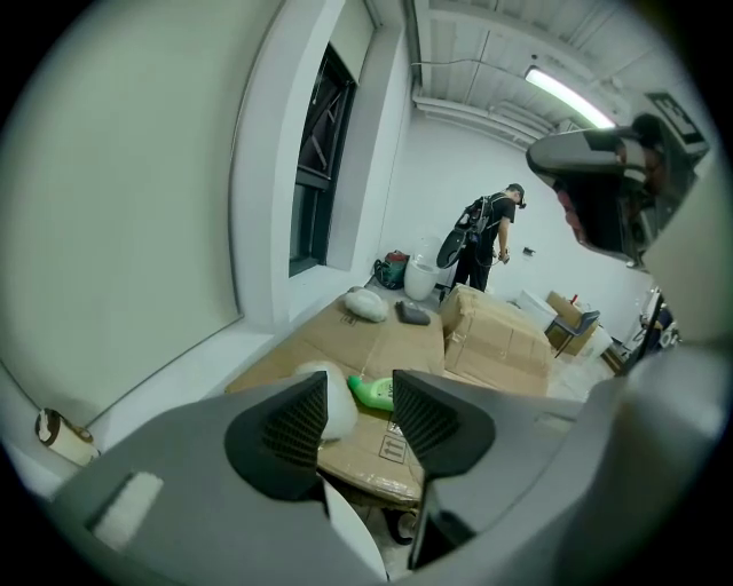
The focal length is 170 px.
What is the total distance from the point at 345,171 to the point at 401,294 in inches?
65.63

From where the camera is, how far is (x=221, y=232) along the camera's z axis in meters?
0.459

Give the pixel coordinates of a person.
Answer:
[486,238]

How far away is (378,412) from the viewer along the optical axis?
350mm

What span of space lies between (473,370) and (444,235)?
217.7cm

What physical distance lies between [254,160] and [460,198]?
2.555 m

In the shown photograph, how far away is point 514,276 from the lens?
7.300 ft

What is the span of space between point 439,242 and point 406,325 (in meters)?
1.968

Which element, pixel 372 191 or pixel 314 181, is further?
pixel 372 191

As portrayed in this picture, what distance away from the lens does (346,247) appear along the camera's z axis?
51.58 inches

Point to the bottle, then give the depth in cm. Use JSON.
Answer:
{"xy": [373, 394], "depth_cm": 35.8}

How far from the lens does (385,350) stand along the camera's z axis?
0.532 metres

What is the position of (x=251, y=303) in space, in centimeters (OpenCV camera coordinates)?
(-43.1, 4.9, 59.8)

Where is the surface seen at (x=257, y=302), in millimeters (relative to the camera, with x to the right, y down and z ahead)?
(-395, 44, 585)

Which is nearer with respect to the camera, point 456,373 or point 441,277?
point 456,373

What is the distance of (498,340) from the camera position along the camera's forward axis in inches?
24.21

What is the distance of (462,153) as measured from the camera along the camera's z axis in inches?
71.90

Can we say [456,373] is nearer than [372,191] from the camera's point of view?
Yes

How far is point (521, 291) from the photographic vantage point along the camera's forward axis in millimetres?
2210
